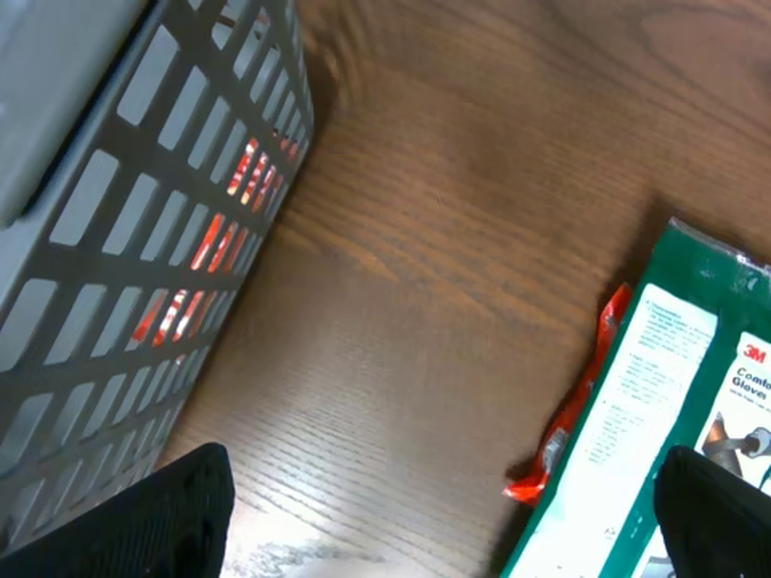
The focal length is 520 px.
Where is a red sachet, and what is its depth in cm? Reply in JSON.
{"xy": [524, 490], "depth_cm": 35.2}
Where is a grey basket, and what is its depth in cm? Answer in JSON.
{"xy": [81, 288], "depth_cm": 14.8}
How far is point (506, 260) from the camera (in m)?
0.375
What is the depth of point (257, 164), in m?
0.247
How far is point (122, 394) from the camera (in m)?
0.215
